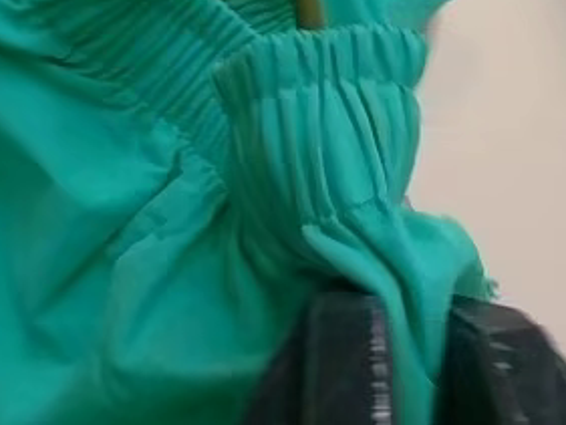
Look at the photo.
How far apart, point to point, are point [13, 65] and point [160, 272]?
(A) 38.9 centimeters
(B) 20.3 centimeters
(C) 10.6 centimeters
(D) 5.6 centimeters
D
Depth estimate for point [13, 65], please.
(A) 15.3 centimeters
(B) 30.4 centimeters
A
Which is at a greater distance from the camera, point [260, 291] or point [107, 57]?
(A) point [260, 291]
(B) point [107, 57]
B
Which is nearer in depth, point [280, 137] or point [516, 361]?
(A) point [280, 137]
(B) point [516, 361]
B
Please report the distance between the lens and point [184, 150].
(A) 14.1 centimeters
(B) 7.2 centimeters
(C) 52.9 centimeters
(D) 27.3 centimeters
A
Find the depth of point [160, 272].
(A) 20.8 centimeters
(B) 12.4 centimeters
B
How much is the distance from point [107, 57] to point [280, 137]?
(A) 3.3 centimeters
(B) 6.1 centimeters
B
